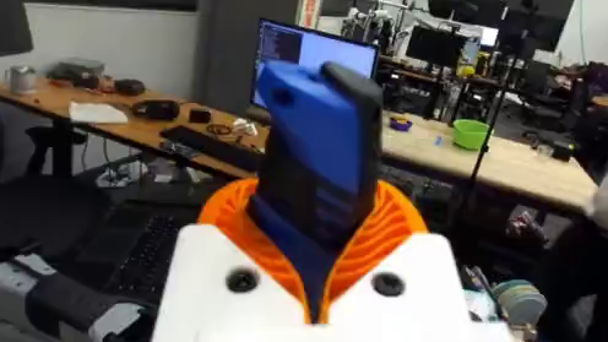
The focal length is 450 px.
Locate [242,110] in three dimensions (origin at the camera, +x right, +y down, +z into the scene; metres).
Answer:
(-0.468, -0.456, 3.366)

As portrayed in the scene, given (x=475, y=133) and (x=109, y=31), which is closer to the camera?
(x=475, y=133)

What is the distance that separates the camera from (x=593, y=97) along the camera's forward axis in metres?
5.05

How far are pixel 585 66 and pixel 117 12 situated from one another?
6202 millimetres

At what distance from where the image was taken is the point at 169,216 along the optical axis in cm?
104.5

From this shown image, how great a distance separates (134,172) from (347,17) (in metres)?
3.25

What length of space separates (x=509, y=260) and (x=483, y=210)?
0.40 m

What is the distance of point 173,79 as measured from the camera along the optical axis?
327.8 cm

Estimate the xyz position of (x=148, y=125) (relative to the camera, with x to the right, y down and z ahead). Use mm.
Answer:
(-625, -184, 1793)

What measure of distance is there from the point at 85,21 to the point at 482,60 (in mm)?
4431

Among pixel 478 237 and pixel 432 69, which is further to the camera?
pixel 432 69

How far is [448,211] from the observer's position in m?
2.77

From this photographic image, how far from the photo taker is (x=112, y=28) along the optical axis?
8.623 feet

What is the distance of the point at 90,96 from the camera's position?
202.1 cm

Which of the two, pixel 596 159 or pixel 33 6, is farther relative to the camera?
pixel 596 159

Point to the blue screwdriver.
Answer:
[319,180]

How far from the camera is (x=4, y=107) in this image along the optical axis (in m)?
2.20

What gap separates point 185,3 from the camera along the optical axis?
3.12m
